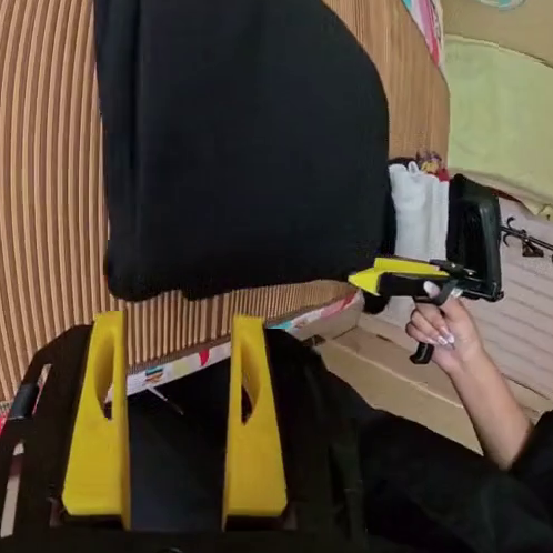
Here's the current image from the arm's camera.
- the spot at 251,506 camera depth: 5.7 centimeters
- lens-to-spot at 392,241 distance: 57.6 centimeters
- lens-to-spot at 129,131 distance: 18.3 centimeters
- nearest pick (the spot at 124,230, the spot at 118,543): the spot at 118,543
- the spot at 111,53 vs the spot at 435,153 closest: the spot at 111,53
